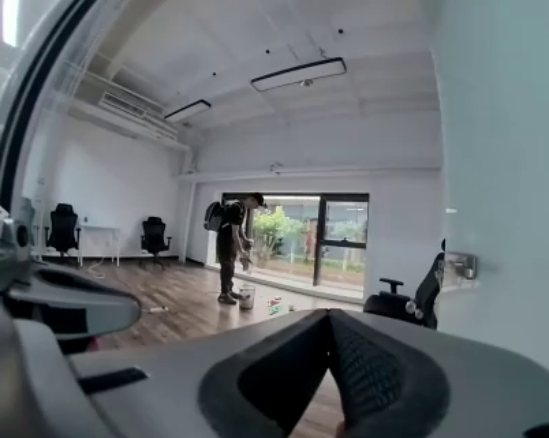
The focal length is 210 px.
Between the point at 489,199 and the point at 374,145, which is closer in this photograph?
the point at 489,199

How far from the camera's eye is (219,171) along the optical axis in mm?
5021

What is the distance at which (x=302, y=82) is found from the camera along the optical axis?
2460mm

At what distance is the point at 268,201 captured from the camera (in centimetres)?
471.4

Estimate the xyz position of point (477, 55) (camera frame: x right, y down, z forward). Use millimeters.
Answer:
(621, -541, 340)

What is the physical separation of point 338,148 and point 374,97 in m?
1.102

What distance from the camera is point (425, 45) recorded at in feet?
5.145

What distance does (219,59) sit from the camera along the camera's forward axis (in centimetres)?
286.5

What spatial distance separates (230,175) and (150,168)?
232.3cm

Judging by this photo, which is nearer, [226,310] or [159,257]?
[226,310]

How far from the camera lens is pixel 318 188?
3.778 meters

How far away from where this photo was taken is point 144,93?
3943mm

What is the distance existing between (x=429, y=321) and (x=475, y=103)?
173.8 centimetres

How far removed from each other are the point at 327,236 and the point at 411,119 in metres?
2.590

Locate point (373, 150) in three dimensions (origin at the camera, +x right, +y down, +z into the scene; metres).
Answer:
(1.578, -1.124, 2.967)

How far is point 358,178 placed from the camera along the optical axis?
3.301 meters

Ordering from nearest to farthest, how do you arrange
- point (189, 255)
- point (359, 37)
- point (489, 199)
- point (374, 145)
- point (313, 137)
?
point (489, 199) → point (359, 37) → point (374, 145) → point (313, 137) → point (189, 255)

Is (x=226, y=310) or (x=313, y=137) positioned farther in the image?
(x=313, y=137)

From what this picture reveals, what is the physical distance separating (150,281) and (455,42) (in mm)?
4567

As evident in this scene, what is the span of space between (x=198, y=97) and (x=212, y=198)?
2.357 metres

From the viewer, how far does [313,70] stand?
2.053 m

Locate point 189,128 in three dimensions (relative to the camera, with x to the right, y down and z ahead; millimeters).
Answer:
(-2392, -2387, 5327)

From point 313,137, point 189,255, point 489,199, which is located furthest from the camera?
point 189,255
